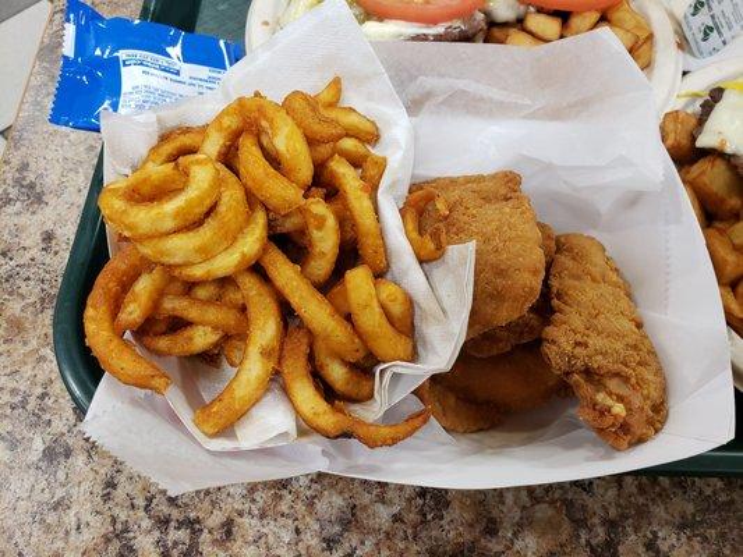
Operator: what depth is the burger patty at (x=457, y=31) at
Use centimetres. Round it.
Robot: 76 centimetres
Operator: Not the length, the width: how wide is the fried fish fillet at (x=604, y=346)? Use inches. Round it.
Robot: 2 inches
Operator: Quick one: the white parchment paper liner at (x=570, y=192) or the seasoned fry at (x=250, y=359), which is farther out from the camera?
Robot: the white parchment paper liner
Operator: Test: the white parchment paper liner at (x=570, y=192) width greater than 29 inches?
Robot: no
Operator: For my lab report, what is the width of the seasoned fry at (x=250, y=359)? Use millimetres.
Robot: 16 millimetres
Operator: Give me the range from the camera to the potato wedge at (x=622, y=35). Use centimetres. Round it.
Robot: 77 centimetres
